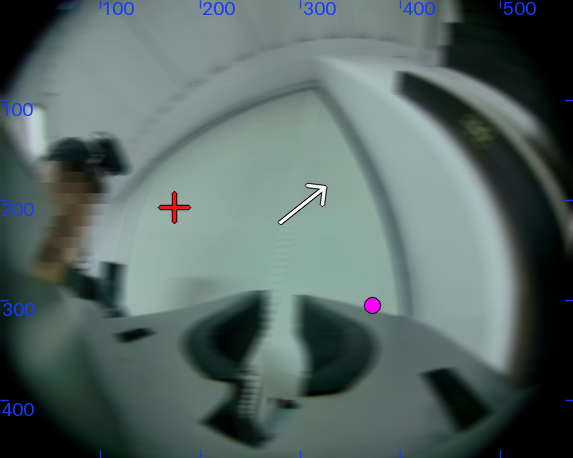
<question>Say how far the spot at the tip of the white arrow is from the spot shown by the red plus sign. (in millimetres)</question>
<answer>717mm</answer>
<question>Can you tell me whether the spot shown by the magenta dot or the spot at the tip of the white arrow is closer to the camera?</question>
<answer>The spot shown by the magenta dot</answer>
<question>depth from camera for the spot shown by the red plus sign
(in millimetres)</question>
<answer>584mm</answer>
